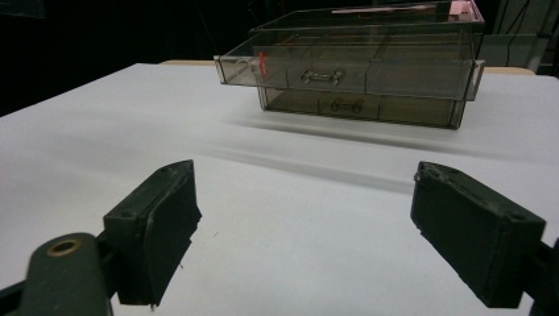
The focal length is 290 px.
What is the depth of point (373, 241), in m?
0.20
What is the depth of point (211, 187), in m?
0.27
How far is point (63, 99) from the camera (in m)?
0.54
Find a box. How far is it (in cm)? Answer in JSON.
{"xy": [369, 62], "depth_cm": 22.6}
